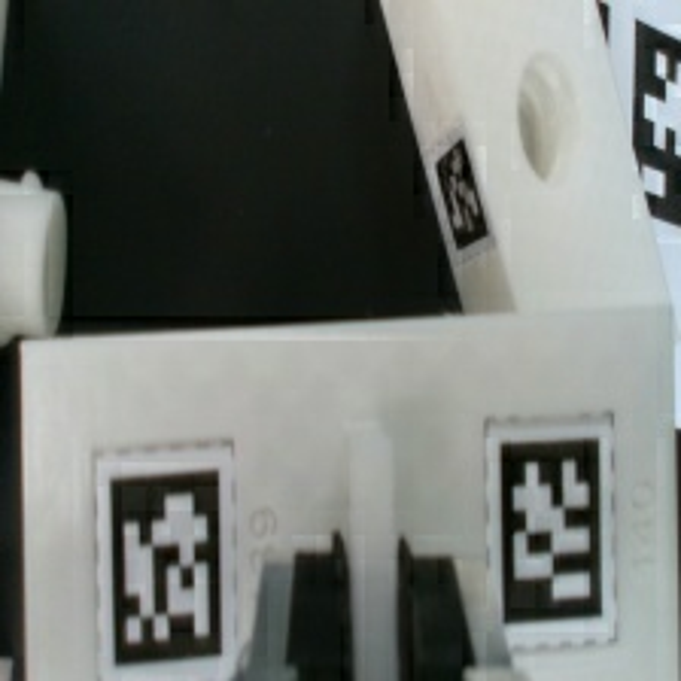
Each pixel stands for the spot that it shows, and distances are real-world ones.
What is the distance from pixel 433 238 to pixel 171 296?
0.306 ft

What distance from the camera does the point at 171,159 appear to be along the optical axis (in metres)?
0.154

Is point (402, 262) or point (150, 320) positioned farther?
point (402, 262)

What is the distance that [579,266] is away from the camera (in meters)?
0.161

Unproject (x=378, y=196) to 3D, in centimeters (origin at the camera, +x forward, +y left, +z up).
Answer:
(17.4, -1.2, 2.8)

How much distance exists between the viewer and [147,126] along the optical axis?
15.3cm

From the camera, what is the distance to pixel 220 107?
15.9 cm

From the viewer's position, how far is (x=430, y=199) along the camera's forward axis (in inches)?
7.10

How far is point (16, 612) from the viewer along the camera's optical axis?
138mm

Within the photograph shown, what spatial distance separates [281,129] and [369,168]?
0.033 metres

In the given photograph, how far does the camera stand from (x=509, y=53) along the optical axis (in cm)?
15.6

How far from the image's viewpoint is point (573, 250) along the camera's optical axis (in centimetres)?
16.1

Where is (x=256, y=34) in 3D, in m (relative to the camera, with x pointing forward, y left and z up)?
(0.163, 0.030, 0.057)

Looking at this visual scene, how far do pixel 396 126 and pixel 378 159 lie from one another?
0.010 meters

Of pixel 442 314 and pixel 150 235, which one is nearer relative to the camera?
pixel 150 235

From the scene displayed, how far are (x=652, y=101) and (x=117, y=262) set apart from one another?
0.721ft

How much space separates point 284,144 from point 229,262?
0.098 ft

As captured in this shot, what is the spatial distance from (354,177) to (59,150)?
93 millimetres

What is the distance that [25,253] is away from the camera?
0.107m

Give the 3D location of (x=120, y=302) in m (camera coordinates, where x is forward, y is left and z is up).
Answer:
(0.149, 0.069, 0.006)
